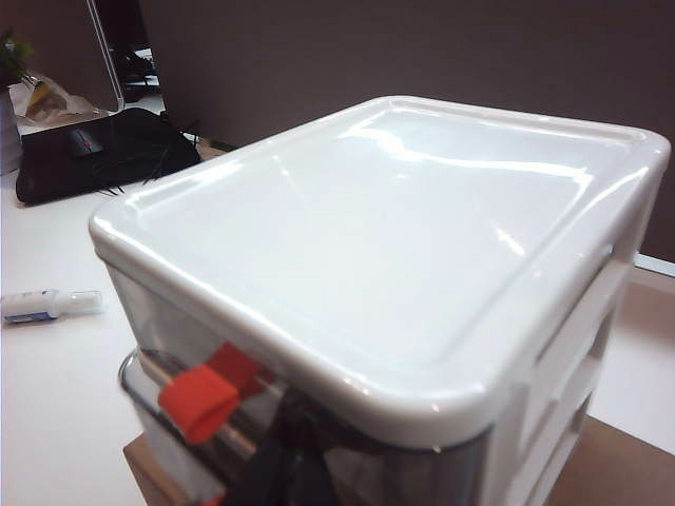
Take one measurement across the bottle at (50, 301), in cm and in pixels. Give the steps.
Physical span ≈ 3.1 cm
Endpoints: (50, 289), (52, 319)
Span in pixels = √((52 - 50)² + (319 - 289)²) = 30 px
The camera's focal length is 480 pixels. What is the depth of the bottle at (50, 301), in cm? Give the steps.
Depth = focal length · physical span / span in pixels = 480 · 3.1 / 30 = 49.6 cm
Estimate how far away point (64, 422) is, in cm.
39.7
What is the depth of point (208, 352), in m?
0.128
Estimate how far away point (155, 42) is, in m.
0.881
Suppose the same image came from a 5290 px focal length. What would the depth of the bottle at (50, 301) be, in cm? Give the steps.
Depth = focal length · physical span / span in pixels = 5290 · 3.1 / 30 = 546.6 cm
